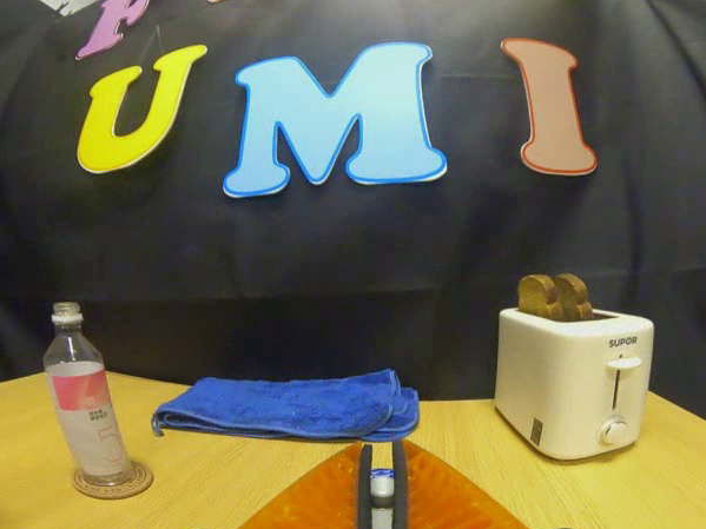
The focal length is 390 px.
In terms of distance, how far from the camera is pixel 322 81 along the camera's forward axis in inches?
22.59

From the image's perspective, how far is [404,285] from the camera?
54.5 cm

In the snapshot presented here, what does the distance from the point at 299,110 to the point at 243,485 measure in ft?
1.964

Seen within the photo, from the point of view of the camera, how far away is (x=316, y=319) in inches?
22.14

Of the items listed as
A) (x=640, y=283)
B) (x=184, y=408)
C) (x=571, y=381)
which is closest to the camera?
(x=571, y=381)

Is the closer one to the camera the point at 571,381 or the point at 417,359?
the point at 571,381

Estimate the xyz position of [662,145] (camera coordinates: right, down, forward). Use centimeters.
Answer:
(55.9, -26.0, 48.6)

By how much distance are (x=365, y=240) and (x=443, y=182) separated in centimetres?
15.5

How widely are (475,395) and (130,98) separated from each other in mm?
899

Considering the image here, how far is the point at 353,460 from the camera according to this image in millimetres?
120

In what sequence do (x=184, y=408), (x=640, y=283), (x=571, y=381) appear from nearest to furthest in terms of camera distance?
(x=571, y=381) < (x=184, y=408) < (x=640, y=283)

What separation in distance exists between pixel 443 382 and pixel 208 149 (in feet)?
1.896

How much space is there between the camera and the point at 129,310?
0.607 meters

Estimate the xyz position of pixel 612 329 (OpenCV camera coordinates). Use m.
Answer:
(0.240, 0.066, 0.286)

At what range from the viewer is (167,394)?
1.844 feet

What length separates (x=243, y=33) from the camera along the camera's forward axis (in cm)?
60.2

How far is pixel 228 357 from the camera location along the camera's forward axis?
0.588 metres

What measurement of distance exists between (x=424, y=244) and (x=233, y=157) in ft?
1.138

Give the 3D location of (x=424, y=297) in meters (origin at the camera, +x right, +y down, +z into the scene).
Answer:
(0.105, 0.055, 0.541)

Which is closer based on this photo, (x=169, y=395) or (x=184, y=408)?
(x=184, y=408)

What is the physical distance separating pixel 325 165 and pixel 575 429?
1.693ft

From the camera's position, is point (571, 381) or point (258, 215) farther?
point (258, 215)

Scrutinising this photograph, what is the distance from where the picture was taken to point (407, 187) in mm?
549
